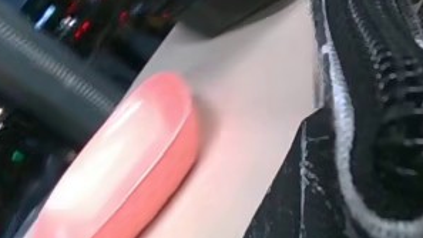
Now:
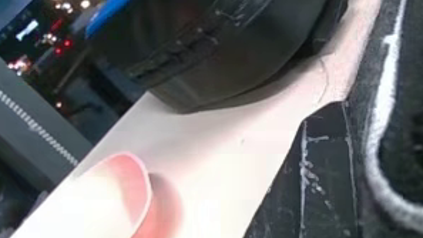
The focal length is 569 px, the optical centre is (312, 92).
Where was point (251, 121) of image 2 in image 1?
[271, 32]
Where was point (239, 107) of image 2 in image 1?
[259, 22]
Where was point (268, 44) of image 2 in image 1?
out of view
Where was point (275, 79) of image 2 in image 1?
out of view
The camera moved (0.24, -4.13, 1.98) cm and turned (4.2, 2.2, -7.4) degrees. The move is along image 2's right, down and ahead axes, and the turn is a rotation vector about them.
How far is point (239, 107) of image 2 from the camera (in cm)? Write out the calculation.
Match in image 1: (259, 22)
Lens distortion: small
Corrected for the turn = (259, 22) rotated by (-4.2, -2.2, 7.4) degrees = (244, 56)
Parallax in y = 56 - 107 = -51 px
Pixels from centre = 56 - 92 = -36 px
Depth = (focal length × move down - pixels from centre × move ahead) / parallax = (569 × (-4.13) - (-36) × 1.98) / (-51) = (-2349.97 - (-71.28)) / (-51) = -2278.69 / (-51) = 44.7 cm
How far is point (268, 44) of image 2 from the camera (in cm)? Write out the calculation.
Match in image 1: out of view, so can't triangulate
Estimated depth ≈ 41.4 cm
